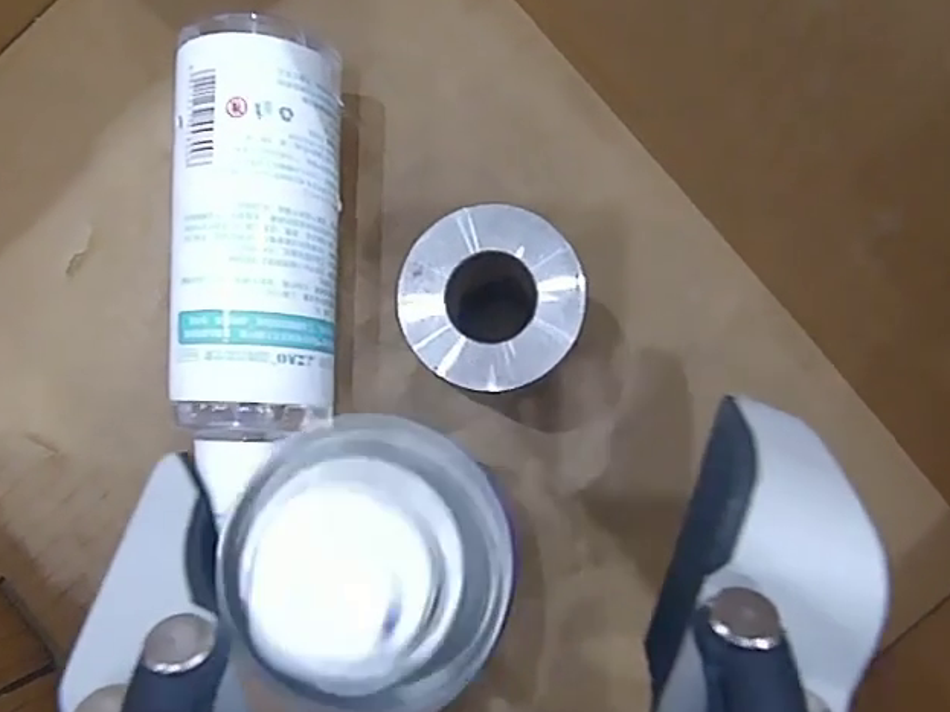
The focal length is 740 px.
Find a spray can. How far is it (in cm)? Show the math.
Pixel: (256, 92)
Endpoints: (171, 262), (336, 266)
Apparent size = √((336 − 171)² + (266 − 262)²) = 165 px
Physical size ≈ 3.9 cm
Depth = focal length × physical size ÷ apparent size = 740 × 3.9 ÷ 165 = 17.5 cm
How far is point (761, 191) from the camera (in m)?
0.17
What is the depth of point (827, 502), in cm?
8.5
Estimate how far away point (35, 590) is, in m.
0.22
